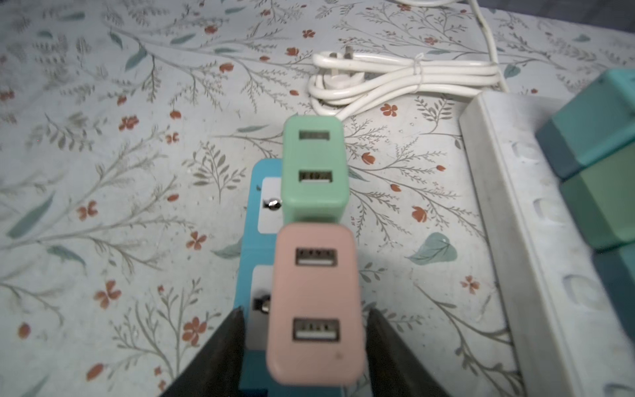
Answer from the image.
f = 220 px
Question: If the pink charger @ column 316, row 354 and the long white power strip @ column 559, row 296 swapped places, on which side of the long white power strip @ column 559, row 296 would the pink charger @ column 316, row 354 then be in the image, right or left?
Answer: Right

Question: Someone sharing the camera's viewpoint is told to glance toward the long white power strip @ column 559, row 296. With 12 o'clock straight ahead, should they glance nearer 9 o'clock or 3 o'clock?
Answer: 3 o'clock

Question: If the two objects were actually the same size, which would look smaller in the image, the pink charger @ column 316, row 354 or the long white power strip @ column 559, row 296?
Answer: The long white power strip

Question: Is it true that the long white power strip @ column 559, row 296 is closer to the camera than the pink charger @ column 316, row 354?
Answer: No

